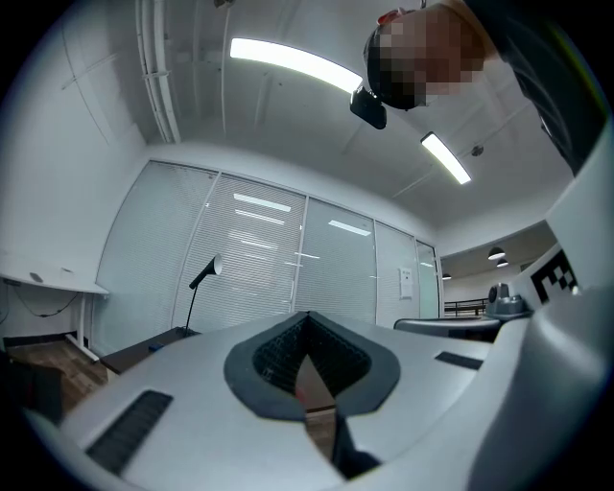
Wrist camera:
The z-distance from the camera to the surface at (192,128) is 1.41 m.
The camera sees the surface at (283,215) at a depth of 1.56 m.
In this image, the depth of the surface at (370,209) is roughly 2.14 m.
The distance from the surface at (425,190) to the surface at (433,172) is 0.64 m.
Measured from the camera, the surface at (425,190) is 2.73 m away.
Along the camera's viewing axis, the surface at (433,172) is 2.18 m out.
